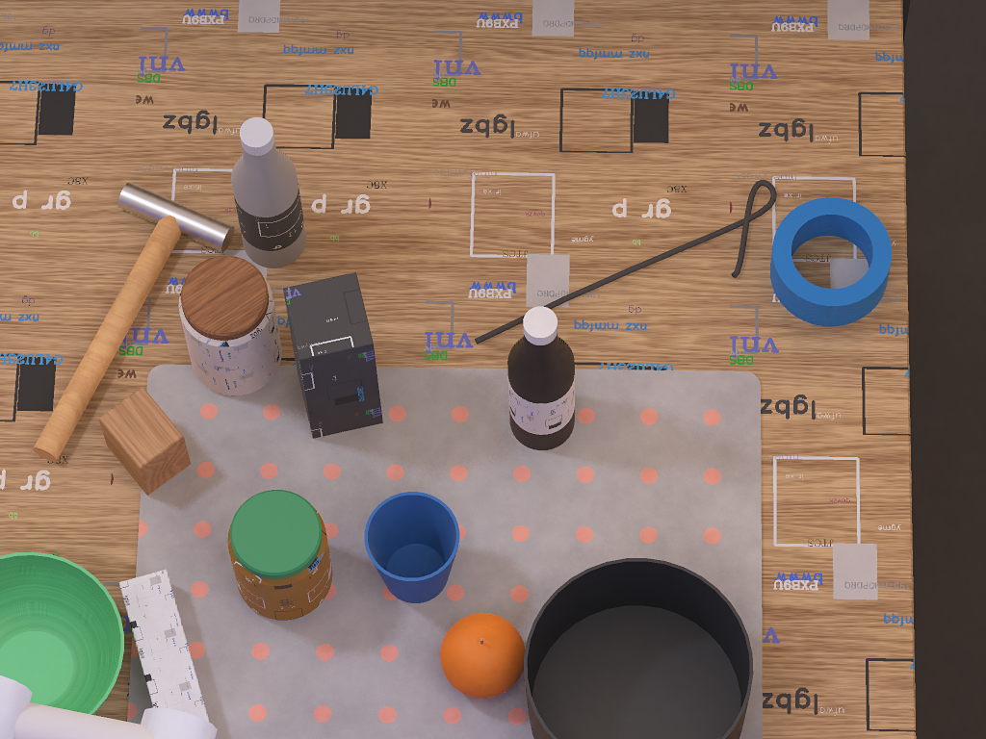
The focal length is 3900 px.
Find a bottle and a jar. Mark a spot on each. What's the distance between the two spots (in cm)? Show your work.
Bottle: pixel (541, 383), depth ~ 346.0 cm
Jar: pixel (280, 554), depth ~ 343.7 cm
Gap across the image ~ 27.5 cm
Depth gap = 346.0 - 343.7 = 2.3 cm
Total distance = sqrt(gap across the image**2 + depth gap**2) = sqrt(27.5**2 + 2.3**2) = 27.6 cm
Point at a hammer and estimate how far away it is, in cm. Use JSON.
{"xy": [129, 302], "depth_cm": 363.9}
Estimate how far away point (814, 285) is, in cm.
360.7
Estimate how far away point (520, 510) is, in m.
3.576
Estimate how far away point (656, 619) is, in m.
3.529
